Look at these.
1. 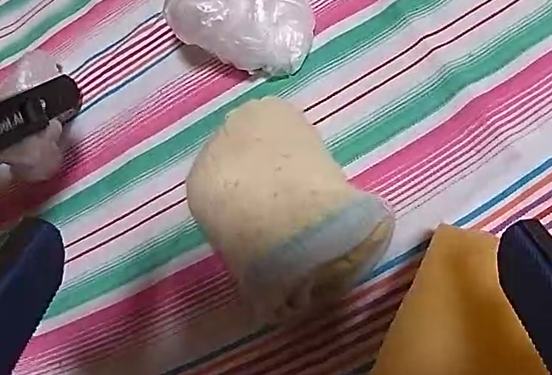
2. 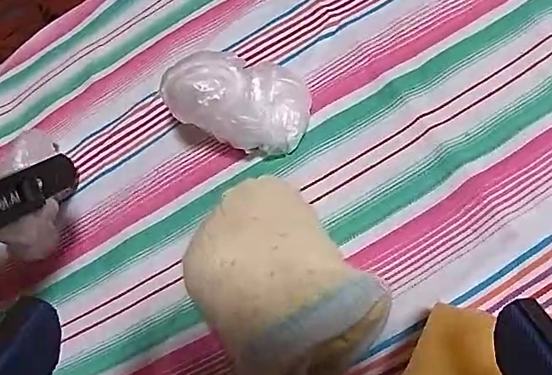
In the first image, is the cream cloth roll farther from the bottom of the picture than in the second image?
yes

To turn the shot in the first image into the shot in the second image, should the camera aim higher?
yes

